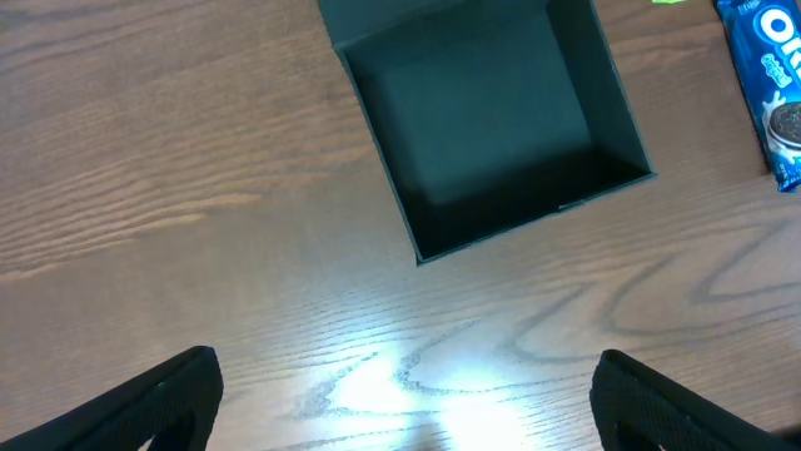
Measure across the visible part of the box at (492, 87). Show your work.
Actual span: about 21.0 cm
Endpoints: (372, 131), (607, 45)
Span in pixels = sqrt((607 - 372)^2 + (131 - 45)^2) = 250 px
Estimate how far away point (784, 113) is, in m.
0.35
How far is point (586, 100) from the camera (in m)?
0.37
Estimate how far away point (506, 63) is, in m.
0.39
